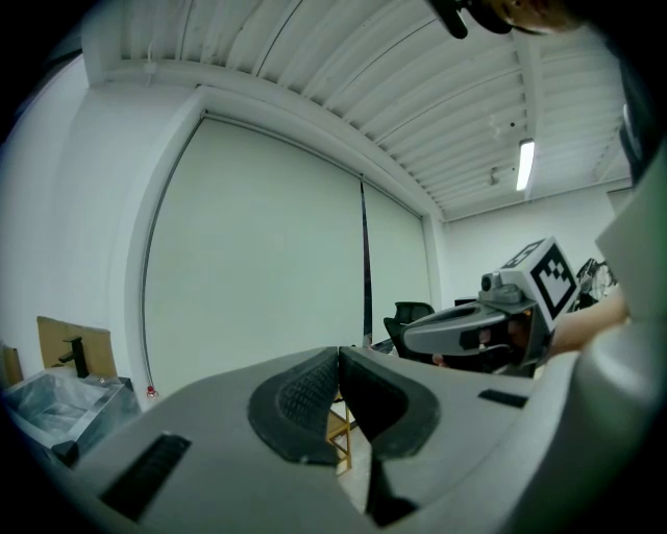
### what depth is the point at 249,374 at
approximately 63 millimeters

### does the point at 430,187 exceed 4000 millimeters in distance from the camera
no

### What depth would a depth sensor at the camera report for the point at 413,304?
approximately 1024 millimeters

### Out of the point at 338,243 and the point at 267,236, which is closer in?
the point at 267,236

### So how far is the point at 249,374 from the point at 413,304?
approximately 1161 millimeters

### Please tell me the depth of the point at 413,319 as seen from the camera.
approximately 992 millimeters

